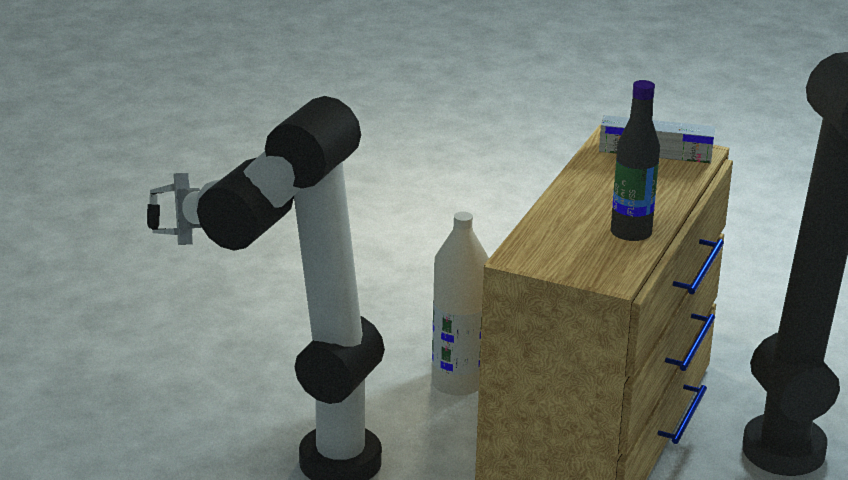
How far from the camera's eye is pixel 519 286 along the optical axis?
243.0 centimetres

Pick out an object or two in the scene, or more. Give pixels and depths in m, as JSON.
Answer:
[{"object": "box", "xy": [670, 138], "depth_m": 2.725}, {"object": "plug", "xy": [153, 212], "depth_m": 2.645}]

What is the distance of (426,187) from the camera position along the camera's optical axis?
3525 mm

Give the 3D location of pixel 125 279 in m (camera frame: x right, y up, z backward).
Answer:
(-0.541, -0.072, -3.187)

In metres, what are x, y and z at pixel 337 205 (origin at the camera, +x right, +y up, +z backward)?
(-0.122, 0.049, -2.477)

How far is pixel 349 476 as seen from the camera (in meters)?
2.648

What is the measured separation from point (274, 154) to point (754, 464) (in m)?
0.905

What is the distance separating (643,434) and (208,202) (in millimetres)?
722

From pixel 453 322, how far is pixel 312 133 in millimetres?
542

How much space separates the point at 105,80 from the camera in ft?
12.961

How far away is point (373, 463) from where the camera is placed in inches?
104.99

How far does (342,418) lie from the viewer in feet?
8.619

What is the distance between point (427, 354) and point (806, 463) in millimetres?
667

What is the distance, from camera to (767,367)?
105.30 inches

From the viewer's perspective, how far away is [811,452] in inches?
106.42

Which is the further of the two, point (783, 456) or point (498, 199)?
point (498, 199)

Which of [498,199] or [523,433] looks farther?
[498,199]
